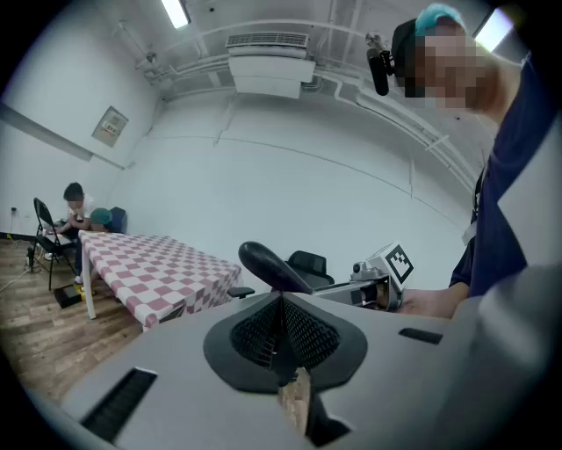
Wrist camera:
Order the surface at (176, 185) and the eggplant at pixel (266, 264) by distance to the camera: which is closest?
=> eggplant at pixel (266, 264)
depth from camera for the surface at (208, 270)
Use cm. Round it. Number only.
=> 91
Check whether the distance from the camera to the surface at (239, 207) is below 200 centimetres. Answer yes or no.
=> yes
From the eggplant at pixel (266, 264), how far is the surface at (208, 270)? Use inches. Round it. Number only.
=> 37
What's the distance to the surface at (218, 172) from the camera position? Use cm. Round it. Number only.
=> 140
